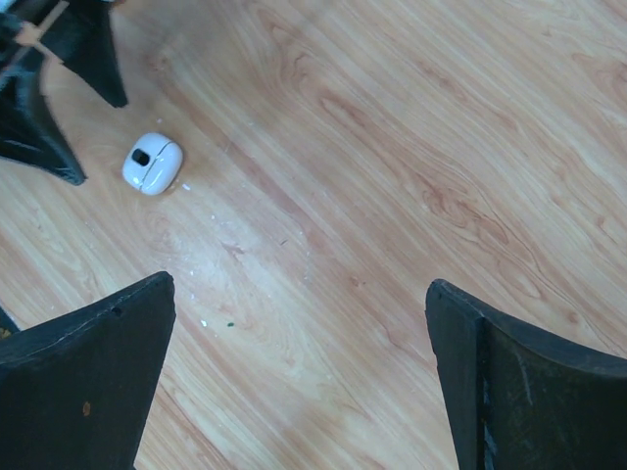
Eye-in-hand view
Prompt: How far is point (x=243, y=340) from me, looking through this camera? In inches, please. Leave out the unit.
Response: 14.8

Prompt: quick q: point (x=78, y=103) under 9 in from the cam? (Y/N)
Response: N

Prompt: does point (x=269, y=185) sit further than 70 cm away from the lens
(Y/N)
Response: N

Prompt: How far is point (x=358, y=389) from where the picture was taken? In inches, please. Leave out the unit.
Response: 14.3

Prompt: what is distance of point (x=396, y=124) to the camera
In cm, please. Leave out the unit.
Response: 37.2

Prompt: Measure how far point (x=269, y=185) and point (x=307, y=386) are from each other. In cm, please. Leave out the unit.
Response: 18.1

